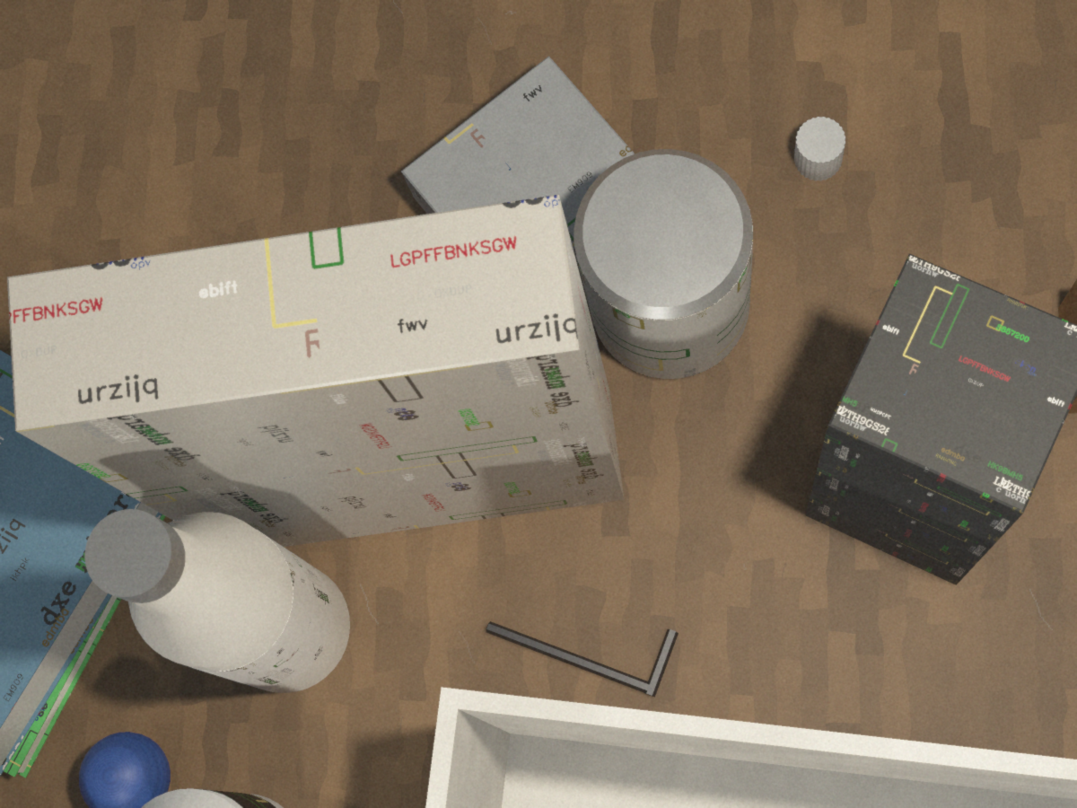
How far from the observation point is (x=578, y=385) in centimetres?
62.6

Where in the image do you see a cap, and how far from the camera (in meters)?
(819,148), 0.847 meters

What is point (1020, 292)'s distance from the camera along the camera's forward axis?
2.780 ft

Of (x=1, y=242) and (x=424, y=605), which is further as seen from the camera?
(x=1, y=242)

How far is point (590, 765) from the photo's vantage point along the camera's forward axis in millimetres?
815

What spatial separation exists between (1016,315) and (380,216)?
346mm

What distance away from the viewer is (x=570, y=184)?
840 millimetres

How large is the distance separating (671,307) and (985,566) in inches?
7.77

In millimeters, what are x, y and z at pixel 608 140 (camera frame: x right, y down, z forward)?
(32, -121, 843)

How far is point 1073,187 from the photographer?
856 millimetres

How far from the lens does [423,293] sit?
0.590 m

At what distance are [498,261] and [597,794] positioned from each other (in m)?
0.314

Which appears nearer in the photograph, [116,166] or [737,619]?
[737,619]

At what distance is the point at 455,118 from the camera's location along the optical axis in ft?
2.935

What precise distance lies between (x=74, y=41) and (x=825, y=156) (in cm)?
38.0

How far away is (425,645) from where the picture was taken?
83.7 cm

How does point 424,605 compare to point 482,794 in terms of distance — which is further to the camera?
point 424,605

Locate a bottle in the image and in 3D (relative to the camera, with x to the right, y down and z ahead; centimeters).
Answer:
(222, 597), at (-11.6, 7.1, 67.7)

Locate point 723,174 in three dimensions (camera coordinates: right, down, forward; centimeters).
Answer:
(7.7, -9.5, 76.1)
